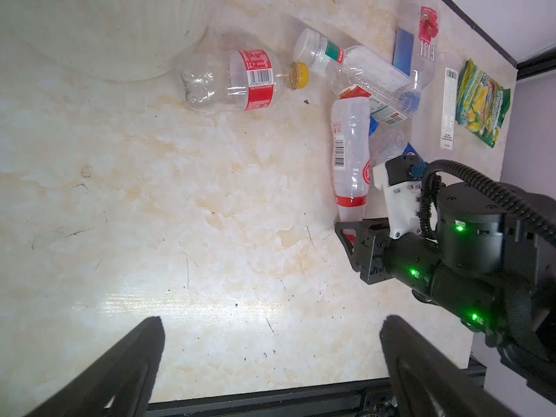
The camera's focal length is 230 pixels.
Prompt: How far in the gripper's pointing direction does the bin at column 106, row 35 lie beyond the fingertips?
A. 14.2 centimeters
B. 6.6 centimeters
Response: A

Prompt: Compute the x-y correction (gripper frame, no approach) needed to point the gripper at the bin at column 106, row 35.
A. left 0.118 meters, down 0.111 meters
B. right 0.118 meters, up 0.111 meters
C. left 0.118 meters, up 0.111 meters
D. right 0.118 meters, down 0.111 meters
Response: C

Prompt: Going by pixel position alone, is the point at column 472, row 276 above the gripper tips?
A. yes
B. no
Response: A

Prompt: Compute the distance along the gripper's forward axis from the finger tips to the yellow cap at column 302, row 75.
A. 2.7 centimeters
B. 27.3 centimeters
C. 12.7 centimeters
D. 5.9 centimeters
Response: B

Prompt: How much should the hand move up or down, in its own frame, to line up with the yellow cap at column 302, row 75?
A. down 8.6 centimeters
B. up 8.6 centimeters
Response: B

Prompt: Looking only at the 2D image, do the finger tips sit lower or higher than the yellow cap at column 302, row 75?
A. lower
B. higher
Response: A

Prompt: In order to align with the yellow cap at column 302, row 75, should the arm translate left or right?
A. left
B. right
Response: B

